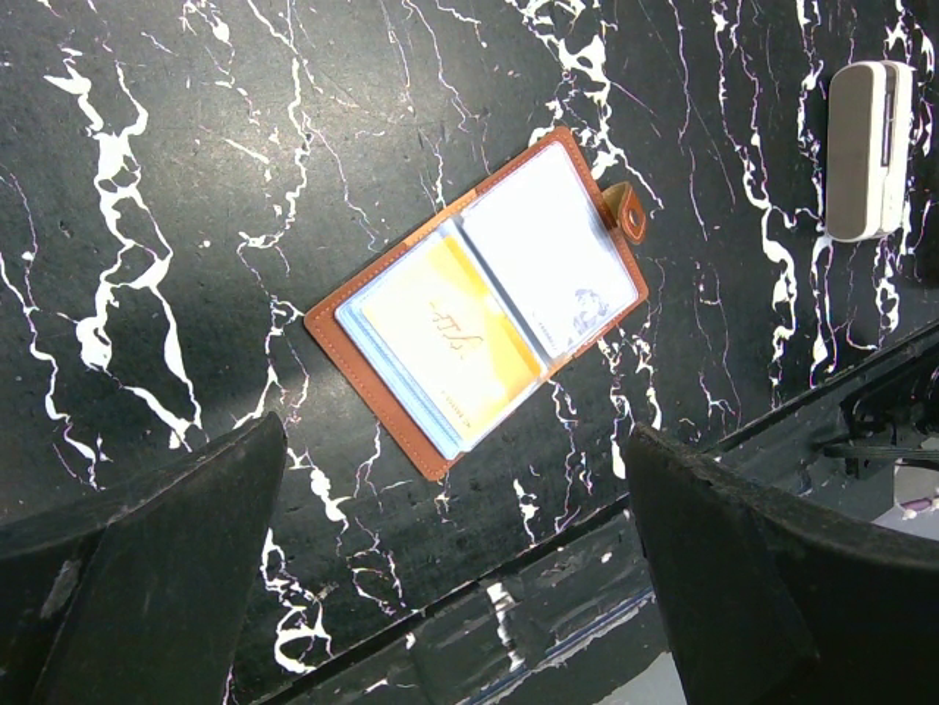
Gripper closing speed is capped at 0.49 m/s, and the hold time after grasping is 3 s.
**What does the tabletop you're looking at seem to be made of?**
It looks like black marble with white veins, or a surface printed to look like it.

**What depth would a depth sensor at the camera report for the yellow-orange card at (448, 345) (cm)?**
Somewhere near 27.0 cm.

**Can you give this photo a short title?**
Open card holder on black marble-look table

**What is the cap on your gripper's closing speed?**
0.49 m/s

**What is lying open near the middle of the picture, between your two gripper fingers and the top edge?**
A brown card holder

